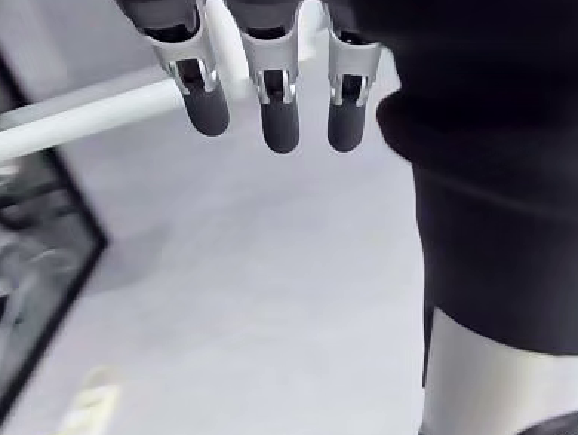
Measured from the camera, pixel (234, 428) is 30.8 inches away.
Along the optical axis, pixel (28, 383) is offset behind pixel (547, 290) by 39.4 inches.
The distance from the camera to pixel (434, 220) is 3.2 inches.
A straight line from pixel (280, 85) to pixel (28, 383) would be 43.9 inches long.
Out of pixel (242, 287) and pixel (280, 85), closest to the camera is pixel (280, 85).
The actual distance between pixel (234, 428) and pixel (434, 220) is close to 31.2 inches.
